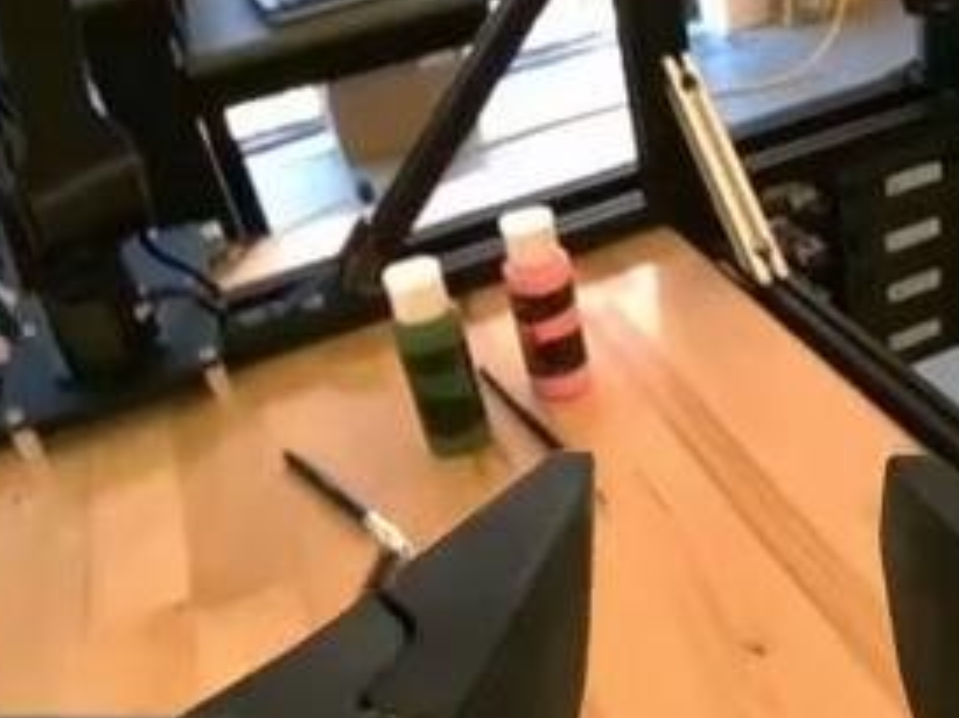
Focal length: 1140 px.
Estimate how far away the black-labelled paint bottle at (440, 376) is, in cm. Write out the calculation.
Real span ≈ 10.1 cm
Edges: (412, 261), (459, 451)
Span in pixels = √((459 − 412)² + (451 − 261)²) = 196 px
Distance from the camera = focal length × real span / span in pixels = 1140 × 10.1 / 196 = 58.7 cm
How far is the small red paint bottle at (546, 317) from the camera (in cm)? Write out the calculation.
Real span ≈ 10.4 cm
Edges: (527, 207), (561, 397)
Span in pixels = √((561 − 527)² + (397 − 207)²) = 193 px
Distance from the camera = focal length × real span / span in pixels = 1140 × 10.4 / 193 = 61.4 cm
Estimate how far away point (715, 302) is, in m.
0.666
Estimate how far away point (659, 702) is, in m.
0.423
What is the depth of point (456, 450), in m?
0.573
